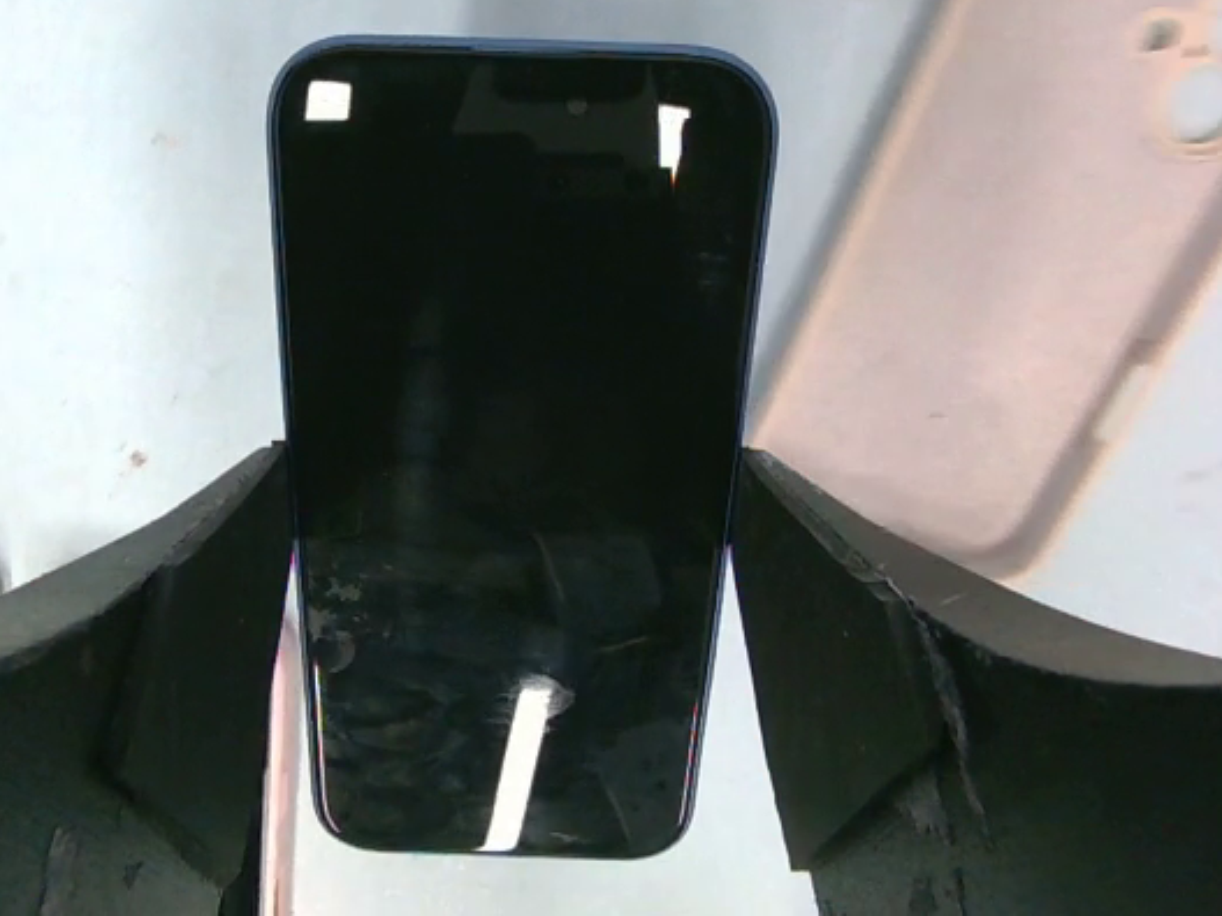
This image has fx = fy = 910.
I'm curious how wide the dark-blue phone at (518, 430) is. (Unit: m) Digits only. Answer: 0.069
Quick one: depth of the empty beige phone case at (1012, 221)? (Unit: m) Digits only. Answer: 0.205
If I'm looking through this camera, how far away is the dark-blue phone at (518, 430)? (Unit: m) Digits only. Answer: 0.138
